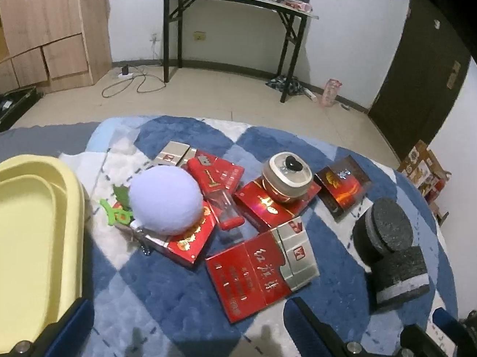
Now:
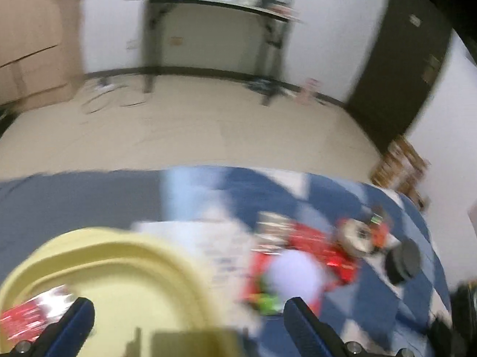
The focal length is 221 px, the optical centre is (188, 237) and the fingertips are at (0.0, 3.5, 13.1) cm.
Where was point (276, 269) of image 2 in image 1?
[140, 178]
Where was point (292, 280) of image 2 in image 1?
[156, 191]
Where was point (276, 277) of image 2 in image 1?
[136, 187]
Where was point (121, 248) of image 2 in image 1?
[34, 167]
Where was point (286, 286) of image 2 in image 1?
[145, 196]
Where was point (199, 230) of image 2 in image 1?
[105, 158]
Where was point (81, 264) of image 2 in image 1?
[9, 181]
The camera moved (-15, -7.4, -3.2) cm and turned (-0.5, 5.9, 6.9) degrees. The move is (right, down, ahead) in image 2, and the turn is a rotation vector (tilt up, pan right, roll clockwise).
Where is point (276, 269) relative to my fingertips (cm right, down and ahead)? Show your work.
Same point in image 1: (140, 178)
Lens distortion: small
Corrected for the turn = (140, 178) rotated by (0.5, -5.9, -6.9) degrees = (108, 182)
Disparity in x = 108 - 276 = -168 px
Pixels from centre = 108 - 188 = -80 px
Depth = (focal length × move right - pixels from centre × move ahead) / disparity = (221 × (-15) - (-80) × (-3.2)) / (-168) = (-3315 - 256) / (-168) = -3571 / (-168) = 21.3 cm
Right of the camera ≈ 9.1 cm
Down from the camera ≈ 3.3 cm
Offset = (right, down, depth) - fingertips = (9.1, 3.3, 21.3) - (0.0, 3.5, 13.1) = (9.1, -0.2, 8.2) cm
Between the fingers? no
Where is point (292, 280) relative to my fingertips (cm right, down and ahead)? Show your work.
Same point in image 1: (156, 191)
Lens distortion: significant, but it mostly cancels in the depth
Corrected for the turn = (156, 191) rotated by (0.5, -5.9, -6.9) degrees = (127, 194)
Disparity in x = 127 - 292 = -165 px
Pixels from centre = 127 - 188 = -61 px
Depth = (focal length × move right - pixels from centre × move ahead) / disparity = (221 × (-15) - (-61) × (-3.2)) / (-165) = (-3315 - 195.2) / (-165) = -3510.2 / (-165) = 21.3 cm
Right of the camera ≈ 11.1 cm
Down from the camera ≈ 4.6 cm
Offset = (right, down, depth) - fingertips = (11.1, 4.6, 21.3) - (0.0, 3.5, 13.1) = (11.1, 1.1, 8.2) cm
Between the fingers? no
